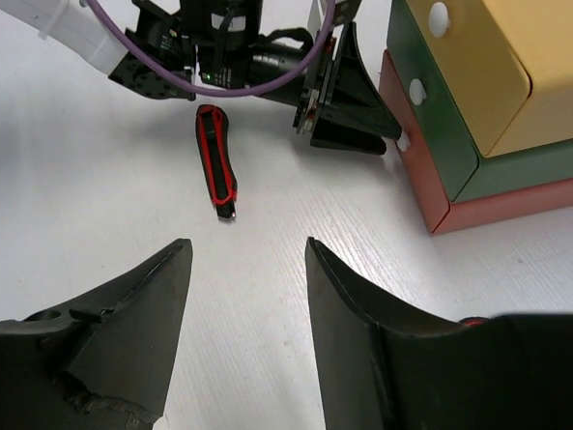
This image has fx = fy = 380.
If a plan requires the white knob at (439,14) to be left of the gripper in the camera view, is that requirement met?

no

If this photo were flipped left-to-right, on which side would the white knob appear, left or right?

left

